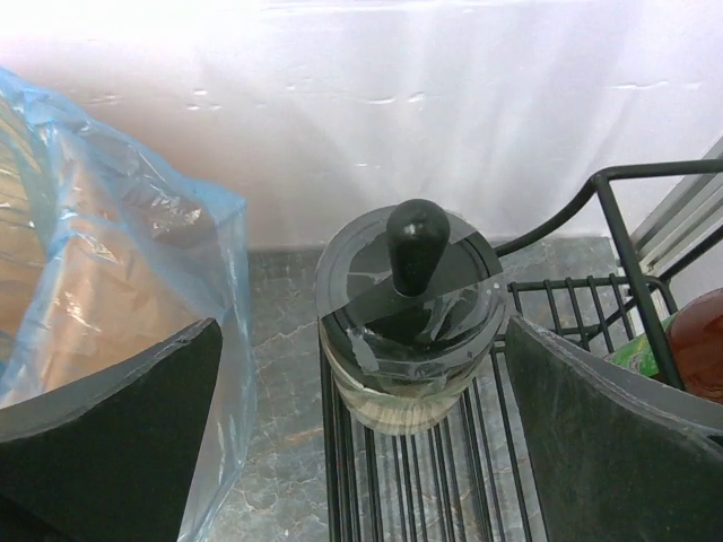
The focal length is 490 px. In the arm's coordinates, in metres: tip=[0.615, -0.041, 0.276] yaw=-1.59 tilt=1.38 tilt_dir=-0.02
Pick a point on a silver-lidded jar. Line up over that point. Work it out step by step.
Silver-lidded jar: at (409, 293)
Spot straight below the gripper: (361, 329)
Gap right in the image ≈ 0.015 m
Gap up in the image ≈ 0.009 m
Image right, in the arm's axes = (cos(yaw), sin(yaw)) = (cos(-1.59), sin(-1.59)) = (-0.019, -1.000)
Image up, in the arm's axes = (-sin(yaw), cos(yaw)) = (1.000, -0.019)
Move = gap right × image right + gap up × image up = 0.015 × (-0.019, -1.000) + 0.009 × (1.000, -0.019) = (0.009, -0.015) m
Target = tip + move = (0.615, -0.041) + (0.009, -0.015) = (0.624, -0.056) m
Length of the move = √(0.009² + (-0.015)²) = 0.017 m
Lined up before the move (within 0.02 m)? 0.017 < 0.02, so yes
